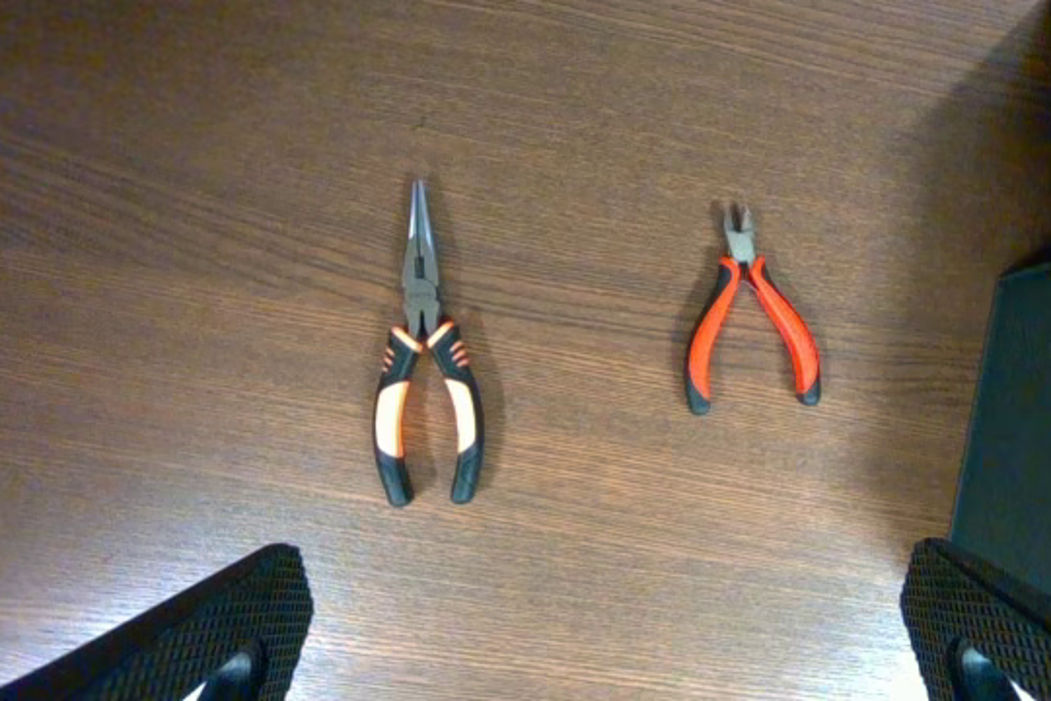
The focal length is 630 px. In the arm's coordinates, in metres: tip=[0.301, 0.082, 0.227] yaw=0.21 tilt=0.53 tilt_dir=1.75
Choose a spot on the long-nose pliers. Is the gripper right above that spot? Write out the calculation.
Long-nose pliers: at (429, 332)
Where the gripper would land: (599, 449)
Error right in the image ≈ -0.086 m
Error up in the image ≈ 0.059 m
Image right, in the arm's axes = (cos(yaw), sin(yaw)) = (cos(0.21), sin(0.21)) = (0.978, 0.208)
Image up, in the arm's axes = (-sin(yaw), cos(yaw)) = (-0.208, 0.978)
Move = error right × image right + error up × image up = -0.086 × (0.978, 0.208) + 0.059 × (-0.208, 0.978) = (-0.096, 0.040) m
Target = tip + move = (0.301, 0.082) + (-0.096, 0.040) = (0.205, 0.122) m
Length of the move = √((-0.096)² + 0.040²) = 0.104 m
Lined up (within 0.02 m)? 0.104 ≥ 0.02, so no
